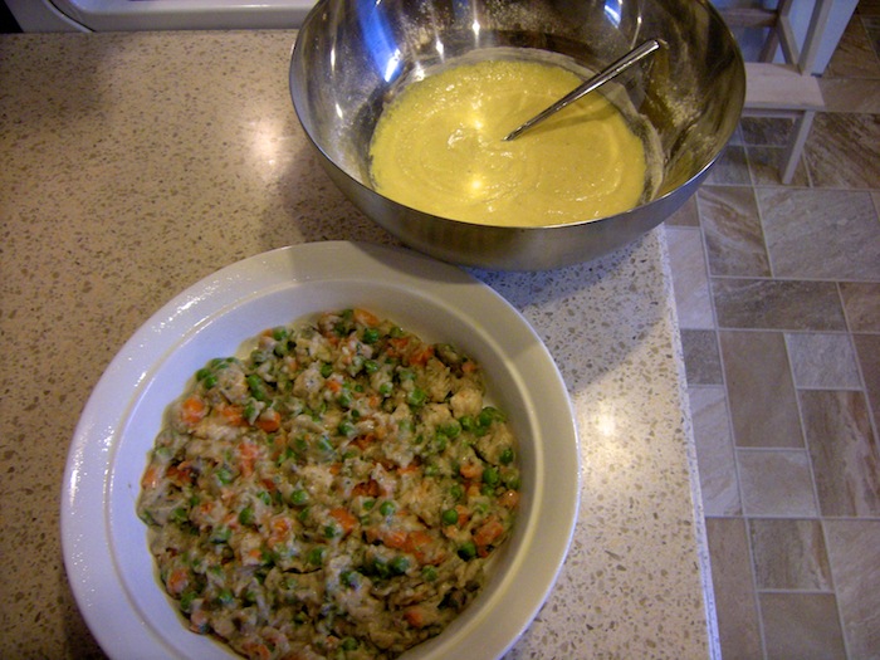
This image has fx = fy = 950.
Query: how big is the yellow cornbread batter seen at (495, 171) lengthwise
Give it in meters. Just the number.
Result: 0.192
